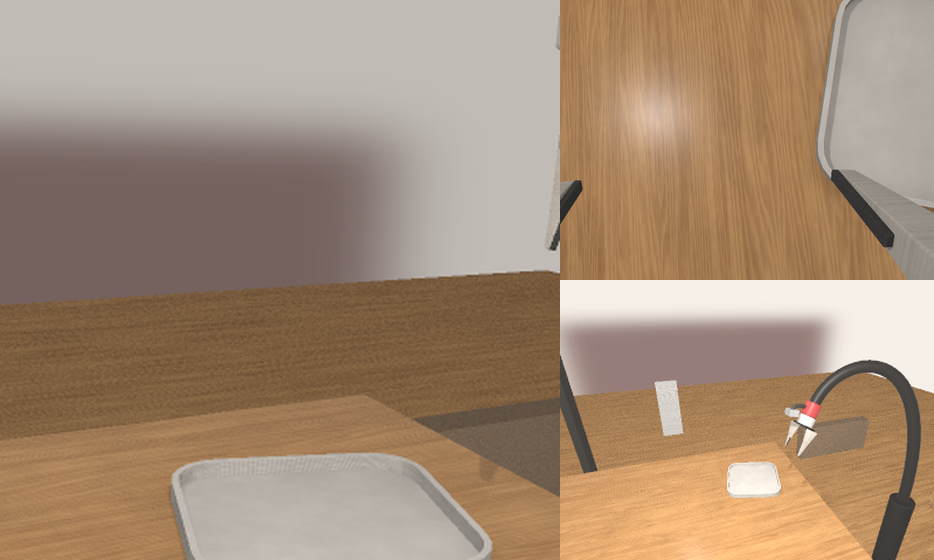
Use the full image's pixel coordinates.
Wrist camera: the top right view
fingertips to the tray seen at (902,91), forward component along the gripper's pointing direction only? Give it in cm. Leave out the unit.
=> 24.3
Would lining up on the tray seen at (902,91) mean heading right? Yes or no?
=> yes
